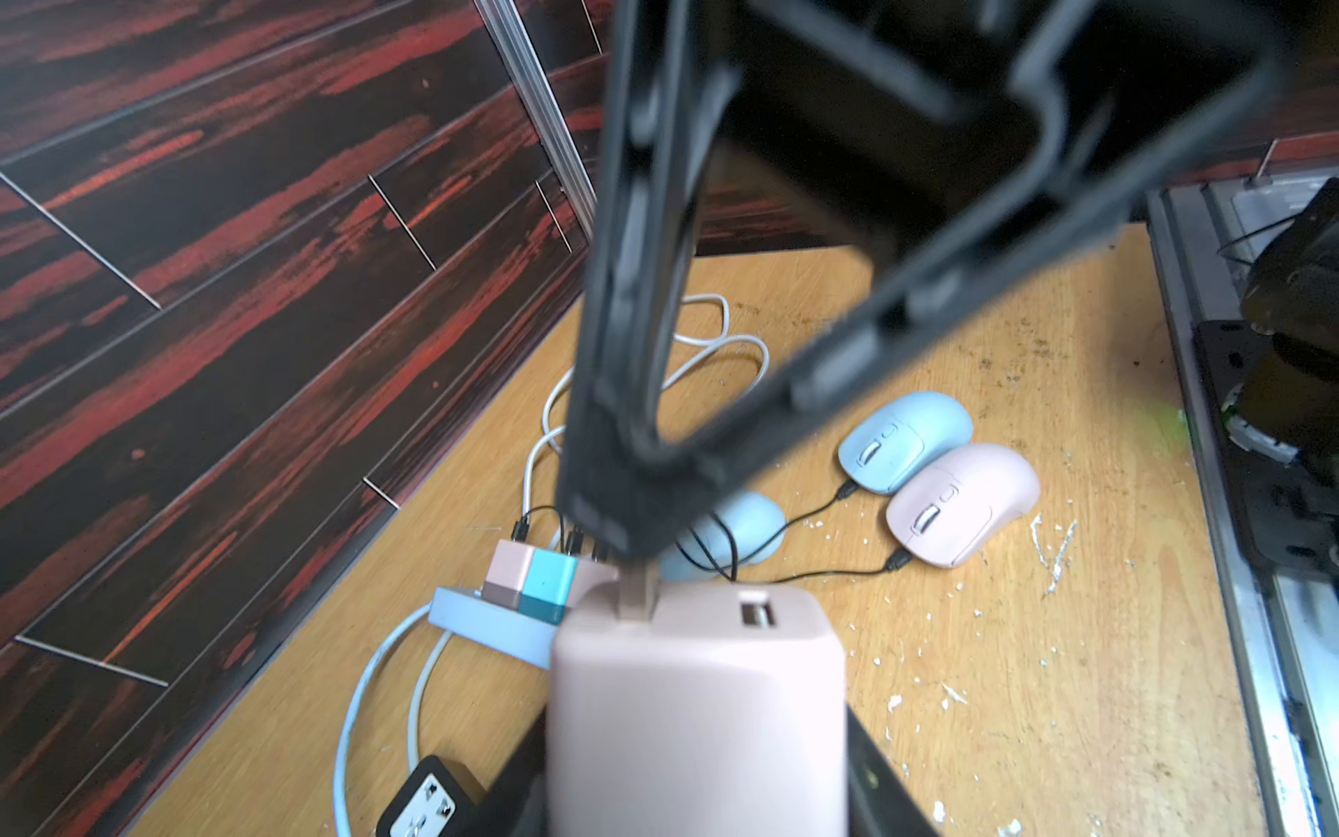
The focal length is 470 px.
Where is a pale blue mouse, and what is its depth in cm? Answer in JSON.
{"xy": [918, 428], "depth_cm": 34.8}
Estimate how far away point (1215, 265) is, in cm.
38.4
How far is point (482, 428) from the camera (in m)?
0.597
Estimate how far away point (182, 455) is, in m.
0.409
